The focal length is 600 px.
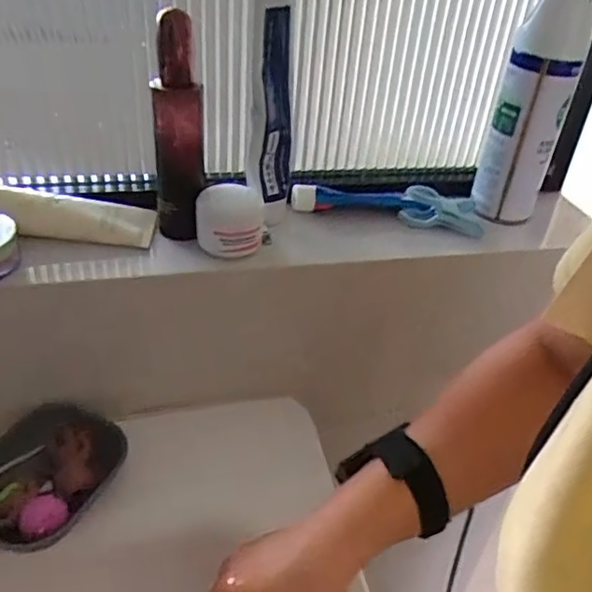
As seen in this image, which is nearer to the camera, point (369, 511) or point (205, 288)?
point (369, 511)

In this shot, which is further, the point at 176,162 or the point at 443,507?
the point at 176,162

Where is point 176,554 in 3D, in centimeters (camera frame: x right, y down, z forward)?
(-10.6, 22.8, 53.3)

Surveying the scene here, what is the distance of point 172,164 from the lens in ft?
1.62

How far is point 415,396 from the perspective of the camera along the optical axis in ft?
2.08

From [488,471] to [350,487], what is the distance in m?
0.09

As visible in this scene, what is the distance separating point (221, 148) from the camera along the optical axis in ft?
1.85

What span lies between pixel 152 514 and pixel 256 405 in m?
0.14

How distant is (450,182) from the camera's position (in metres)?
0.62

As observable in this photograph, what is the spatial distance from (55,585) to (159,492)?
107 mm

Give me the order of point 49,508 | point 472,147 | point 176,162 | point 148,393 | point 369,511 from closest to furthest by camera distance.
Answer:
point 369,511 < point 49,508 < point 176,162 < point 148,393 < point 472,147

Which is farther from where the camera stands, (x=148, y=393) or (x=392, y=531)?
(x=148, y=393)

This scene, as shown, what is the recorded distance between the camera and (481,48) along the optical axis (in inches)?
22.15

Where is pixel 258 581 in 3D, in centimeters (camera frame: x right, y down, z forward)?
(-2.4, 17.9, 37.8)

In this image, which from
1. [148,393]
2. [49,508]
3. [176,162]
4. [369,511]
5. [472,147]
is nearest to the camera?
[369,511]

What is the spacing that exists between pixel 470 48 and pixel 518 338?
1.010 ft

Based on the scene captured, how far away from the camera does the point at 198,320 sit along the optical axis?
1.728ft

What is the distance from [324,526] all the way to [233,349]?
8.32 inches

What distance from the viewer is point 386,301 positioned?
0.57 metres

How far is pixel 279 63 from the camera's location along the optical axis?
0.49m

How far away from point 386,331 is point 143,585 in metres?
0.32

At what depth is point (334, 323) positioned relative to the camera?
0.57 metres

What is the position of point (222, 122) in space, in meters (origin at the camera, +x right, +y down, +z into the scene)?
(-0.066, -0.157, 0.538)
